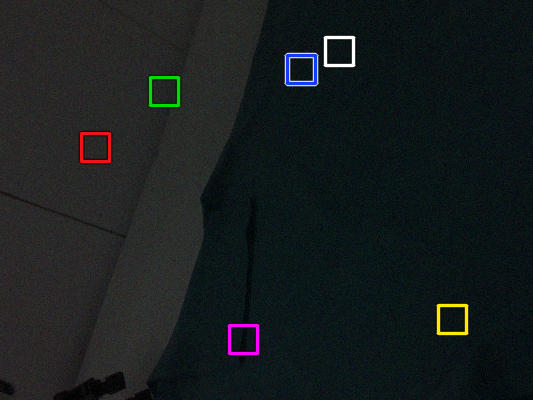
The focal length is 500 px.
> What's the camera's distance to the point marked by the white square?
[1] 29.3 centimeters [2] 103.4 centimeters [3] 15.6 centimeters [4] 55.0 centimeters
[4]
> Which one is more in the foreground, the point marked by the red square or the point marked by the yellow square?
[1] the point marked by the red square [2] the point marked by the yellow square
[2]
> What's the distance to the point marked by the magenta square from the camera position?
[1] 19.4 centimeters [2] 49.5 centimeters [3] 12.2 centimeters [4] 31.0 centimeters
[2]
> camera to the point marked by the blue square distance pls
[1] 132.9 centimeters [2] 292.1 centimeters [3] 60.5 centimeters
[3]
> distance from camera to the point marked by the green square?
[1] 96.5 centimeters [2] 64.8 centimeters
[1]
